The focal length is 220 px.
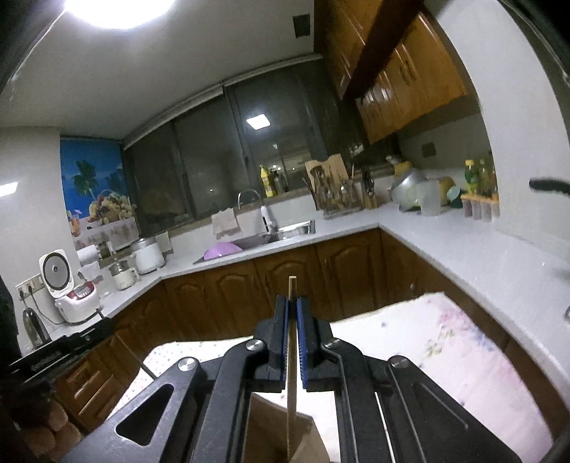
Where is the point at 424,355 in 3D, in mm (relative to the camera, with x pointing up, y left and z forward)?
(-195, -239, 296)

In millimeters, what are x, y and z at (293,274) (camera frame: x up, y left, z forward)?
(-165, -22, 1224)

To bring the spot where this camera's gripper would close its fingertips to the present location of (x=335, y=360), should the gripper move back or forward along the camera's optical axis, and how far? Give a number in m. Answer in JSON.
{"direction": "back", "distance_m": 0.059}

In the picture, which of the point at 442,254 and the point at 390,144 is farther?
the point at 390,144

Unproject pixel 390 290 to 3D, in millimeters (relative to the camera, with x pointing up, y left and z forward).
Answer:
(-256, -574, 1126)

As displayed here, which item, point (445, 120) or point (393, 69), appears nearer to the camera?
point (393, 69)

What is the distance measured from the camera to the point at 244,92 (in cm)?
163.4

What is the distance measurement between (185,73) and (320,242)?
172.2 centimetres

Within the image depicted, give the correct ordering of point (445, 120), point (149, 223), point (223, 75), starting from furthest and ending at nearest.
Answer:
point (149, 223) → point (223, 75) → point (445, 120)

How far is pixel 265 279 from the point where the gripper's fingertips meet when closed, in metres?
1.138

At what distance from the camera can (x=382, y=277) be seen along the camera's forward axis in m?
1.173

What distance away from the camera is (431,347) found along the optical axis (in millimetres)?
305

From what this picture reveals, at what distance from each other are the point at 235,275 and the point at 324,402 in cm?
104.8

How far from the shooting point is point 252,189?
1799 millimetres

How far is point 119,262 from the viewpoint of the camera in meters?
1.221

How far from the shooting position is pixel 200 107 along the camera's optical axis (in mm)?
1701

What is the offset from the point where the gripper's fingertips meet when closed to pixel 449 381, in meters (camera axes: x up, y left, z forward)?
(-0.176, -0.248, 0.091)

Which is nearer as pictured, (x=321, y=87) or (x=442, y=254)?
(x=442, y=254)

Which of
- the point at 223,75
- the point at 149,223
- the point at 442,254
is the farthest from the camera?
the point at 149,223

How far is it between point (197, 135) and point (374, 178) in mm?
1633

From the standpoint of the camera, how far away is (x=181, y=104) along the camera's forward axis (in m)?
1.635

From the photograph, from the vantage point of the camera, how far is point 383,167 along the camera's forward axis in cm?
155.8

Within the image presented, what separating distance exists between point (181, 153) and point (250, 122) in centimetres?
74.9

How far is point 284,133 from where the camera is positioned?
1.703 meters

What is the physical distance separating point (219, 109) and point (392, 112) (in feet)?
4.974

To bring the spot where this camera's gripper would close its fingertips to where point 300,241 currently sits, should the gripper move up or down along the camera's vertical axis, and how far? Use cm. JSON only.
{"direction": "up", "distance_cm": 5.4}

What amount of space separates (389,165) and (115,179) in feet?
8.616
